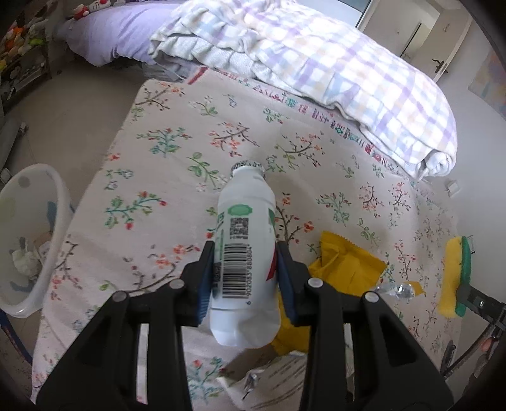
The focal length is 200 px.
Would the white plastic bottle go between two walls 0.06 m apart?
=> yes
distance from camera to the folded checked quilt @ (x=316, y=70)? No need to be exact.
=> ~0.23 m
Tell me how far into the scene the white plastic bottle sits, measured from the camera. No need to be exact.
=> ~0.10 m
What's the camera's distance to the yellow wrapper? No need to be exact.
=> ~0.14 m
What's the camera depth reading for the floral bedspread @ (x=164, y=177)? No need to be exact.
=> ~0.16 m
